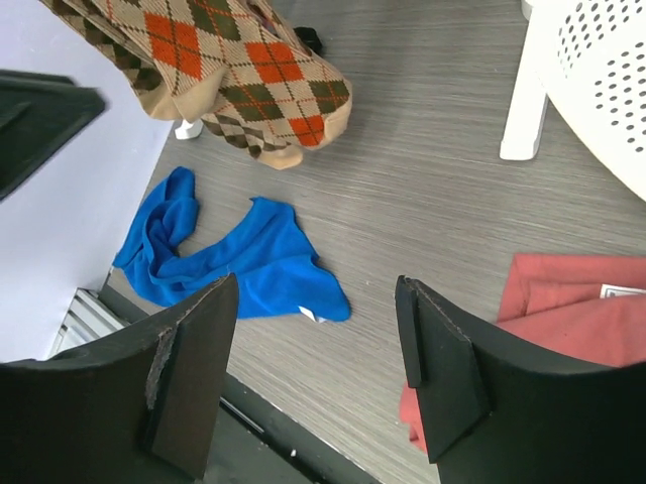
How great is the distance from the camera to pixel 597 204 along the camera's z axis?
340 millimetres

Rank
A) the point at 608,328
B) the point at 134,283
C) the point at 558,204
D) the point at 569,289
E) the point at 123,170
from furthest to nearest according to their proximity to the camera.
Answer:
the point at 123,170 → the point at 134,283 → the point at 558,204 → the point at 569,289 → the point at 608,328

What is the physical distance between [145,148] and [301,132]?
19.93 inches

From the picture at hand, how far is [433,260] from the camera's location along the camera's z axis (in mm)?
402

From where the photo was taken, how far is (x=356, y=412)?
40.5 centimetres

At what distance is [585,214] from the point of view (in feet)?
1.125

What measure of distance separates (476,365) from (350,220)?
1.278 ft

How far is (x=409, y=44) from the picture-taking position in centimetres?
48.3

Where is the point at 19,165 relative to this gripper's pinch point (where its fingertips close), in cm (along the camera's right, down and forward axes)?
(-15.2, -5.7, 5.0)

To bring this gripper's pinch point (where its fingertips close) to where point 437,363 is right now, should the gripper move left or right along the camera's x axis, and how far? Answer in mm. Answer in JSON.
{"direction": "right", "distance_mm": 33}

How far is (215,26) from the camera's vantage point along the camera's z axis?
0.278 meters

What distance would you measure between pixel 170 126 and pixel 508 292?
26.74 inches

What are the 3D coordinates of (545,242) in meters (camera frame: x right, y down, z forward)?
(0.199, 0.001, 0.354)

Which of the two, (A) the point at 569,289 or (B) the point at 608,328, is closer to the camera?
(B) the point at 608,328

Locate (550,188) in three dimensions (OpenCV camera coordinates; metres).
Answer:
(0.209, -0.050, 0.363)

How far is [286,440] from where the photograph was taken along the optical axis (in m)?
0.453

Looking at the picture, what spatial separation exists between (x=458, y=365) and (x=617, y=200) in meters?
0.336

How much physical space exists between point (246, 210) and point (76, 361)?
496 millimetres

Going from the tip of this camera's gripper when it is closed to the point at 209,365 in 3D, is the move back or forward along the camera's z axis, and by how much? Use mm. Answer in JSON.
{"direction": "back", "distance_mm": 35}

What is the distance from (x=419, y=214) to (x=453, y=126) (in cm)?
10.3

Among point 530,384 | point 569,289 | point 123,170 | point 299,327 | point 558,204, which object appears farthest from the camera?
point 123,170

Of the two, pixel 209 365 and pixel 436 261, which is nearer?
pixel 209 365

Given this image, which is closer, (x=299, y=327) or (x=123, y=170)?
(x=299, y=327)

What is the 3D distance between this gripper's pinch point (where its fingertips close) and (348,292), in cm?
29.7

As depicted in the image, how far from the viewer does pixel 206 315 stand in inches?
4.35

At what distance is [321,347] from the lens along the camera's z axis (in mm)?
444

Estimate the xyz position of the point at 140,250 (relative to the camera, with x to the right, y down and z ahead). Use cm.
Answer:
(-28.5, 1.4, 61.0)
